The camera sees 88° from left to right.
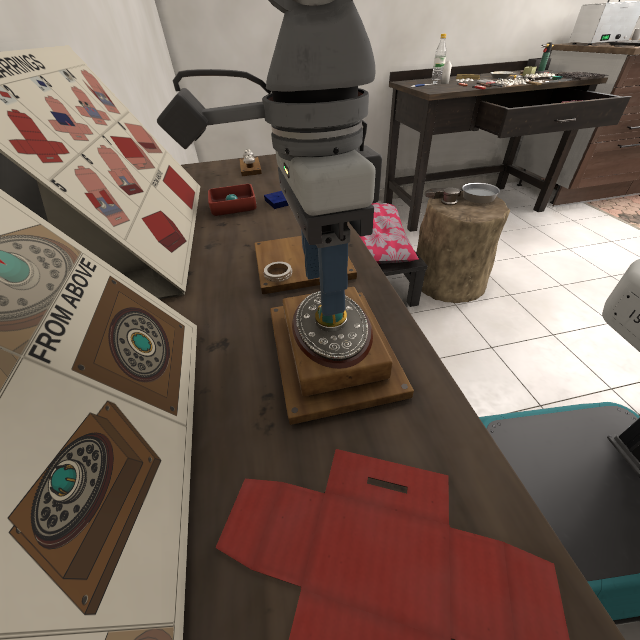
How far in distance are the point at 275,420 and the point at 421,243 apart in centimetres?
152.2

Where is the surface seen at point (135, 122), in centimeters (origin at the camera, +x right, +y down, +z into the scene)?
(-35.8, -38.3, 64.0)

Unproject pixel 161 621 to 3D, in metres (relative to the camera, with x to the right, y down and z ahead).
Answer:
(-0.092, 0.174, 0.191)

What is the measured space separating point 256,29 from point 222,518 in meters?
2.381

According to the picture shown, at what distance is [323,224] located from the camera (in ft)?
0.711

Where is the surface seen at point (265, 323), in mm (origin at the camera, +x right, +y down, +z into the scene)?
(-67, 4, 408)

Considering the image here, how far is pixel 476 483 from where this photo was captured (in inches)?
10.13

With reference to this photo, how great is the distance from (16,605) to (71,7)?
3.518 feet

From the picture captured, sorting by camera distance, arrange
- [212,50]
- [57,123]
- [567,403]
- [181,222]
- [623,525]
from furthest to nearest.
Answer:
[212,50] > [567,403] > [623,525] > [181,222] > [57,123]

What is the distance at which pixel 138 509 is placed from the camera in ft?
0.709

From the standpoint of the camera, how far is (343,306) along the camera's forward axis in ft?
0.966

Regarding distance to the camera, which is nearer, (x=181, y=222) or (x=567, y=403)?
(x=181, y=222)

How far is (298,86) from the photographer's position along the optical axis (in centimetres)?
18.7

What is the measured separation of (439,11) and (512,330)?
1.933m

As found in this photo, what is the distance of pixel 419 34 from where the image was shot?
6.565 feet

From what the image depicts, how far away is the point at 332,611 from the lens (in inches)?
8.04

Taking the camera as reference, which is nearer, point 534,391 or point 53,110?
point 53,110

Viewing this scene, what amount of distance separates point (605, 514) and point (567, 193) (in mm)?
2408

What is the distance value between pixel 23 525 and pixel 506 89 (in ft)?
7.717

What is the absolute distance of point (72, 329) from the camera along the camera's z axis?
250 millimetres

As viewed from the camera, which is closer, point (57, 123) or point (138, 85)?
point (57, 123)

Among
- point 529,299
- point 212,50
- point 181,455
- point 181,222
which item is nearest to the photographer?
point 181,455

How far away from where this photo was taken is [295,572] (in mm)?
220
